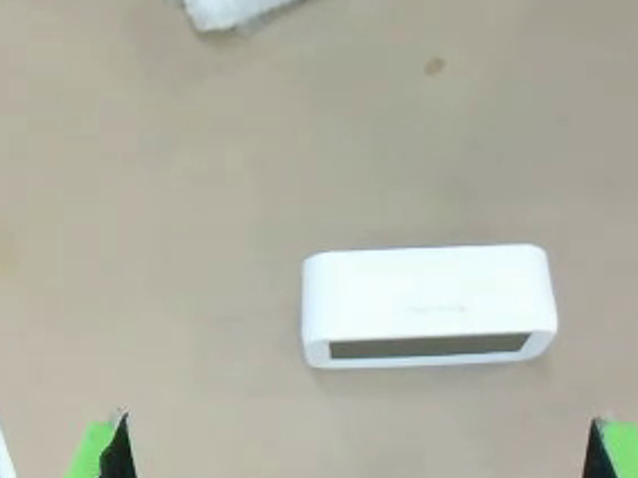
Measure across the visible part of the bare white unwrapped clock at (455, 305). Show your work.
True span ≈ 13.3 cm
Endpoints: (300, 312), (554, 302)
Apparent span = √((554 − 300)² + (312 − 302)²) = 254 px
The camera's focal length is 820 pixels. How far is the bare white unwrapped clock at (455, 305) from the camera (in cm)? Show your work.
Distance = focal length × true span / apparent span = 820 × 13.3 / 254 = 42.9 cm
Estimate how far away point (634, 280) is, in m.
0.490
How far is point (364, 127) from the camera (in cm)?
54.5
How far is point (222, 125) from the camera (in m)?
0.550
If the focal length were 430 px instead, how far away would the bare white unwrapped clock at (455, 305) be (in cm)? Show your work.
Distance = focal length × true span / apparent span = 430 × 13.3 / 254 = 22.5 cm
